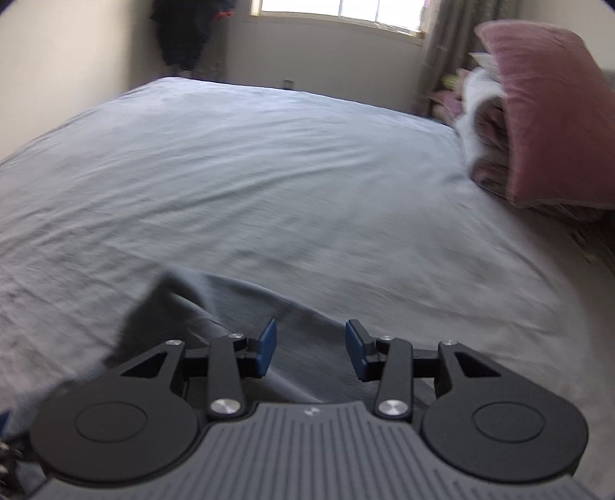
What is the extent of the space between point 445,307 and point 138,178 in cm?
52.9

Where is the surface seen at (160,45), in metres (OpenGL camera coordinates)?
(-1.096, 1.569, -1.444)

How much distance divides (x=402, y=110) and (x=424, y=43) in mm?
574

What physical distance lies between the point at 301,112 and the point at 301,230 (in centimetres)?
62.3

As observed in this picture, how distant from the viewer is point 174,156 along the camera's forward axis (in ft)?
1.67

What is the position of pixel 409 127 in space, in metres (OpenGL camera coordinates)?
(0.358, 0.472, -0.900)

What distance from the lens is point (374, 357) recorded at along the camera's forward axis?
92 mm

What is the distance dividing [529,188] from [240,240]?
0.57 m

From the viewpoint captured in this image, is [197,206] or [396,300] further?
[197,206]

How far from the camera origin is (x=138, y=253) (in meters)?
0.31

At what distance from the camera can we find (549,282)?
358 millimetres

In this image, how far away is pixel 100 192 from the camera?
15.44 inches

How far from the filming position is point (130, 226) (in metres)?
0.34

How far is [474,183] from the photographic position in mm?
611

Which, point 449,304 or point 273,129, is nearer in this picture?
point 449,304

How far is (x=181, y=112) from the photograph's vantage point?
0.76m

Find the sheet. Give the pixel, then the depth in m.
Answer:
[230, 173], 0.472 m

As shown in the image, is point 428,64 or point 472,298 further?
point 428,64
